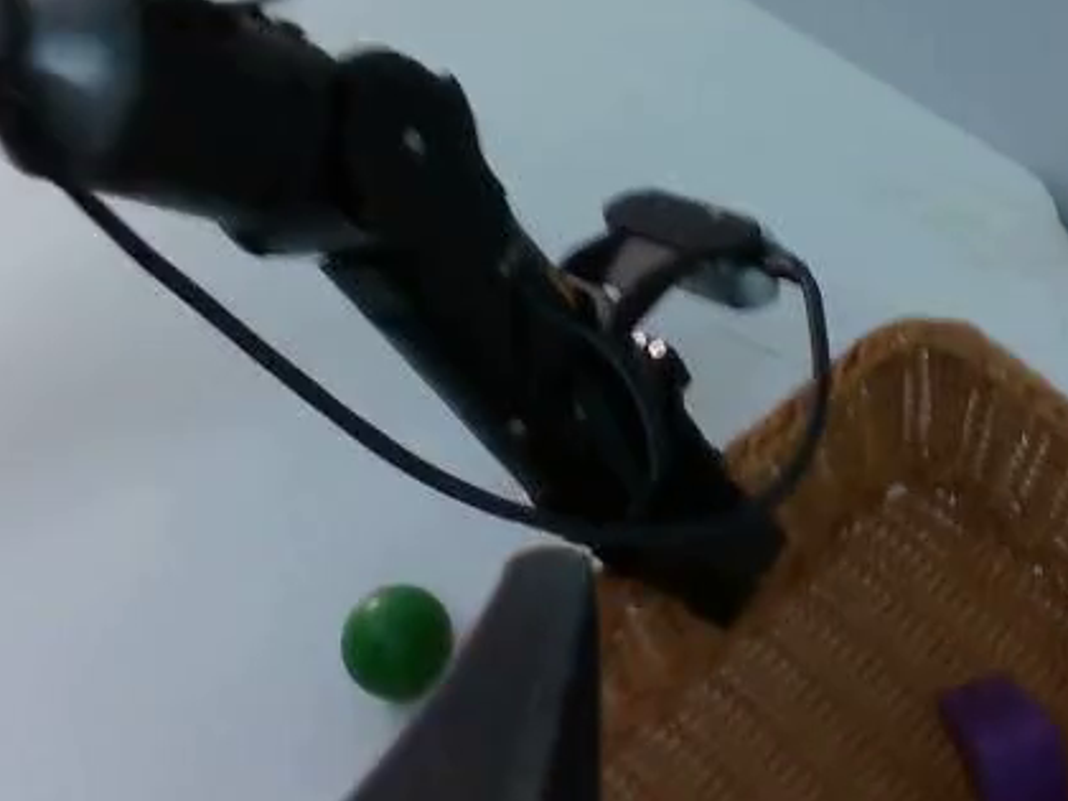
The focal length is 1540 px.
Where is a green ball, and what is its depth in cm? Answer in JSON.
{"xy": [397, 629], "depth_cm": 61.7}
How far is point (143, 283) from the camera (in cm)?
78.6
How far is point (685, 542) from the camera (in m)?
0.526
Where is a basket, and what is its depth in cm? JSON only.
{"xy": [980, 532], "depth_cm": 66.1}
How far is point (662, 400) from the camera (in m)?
0.516
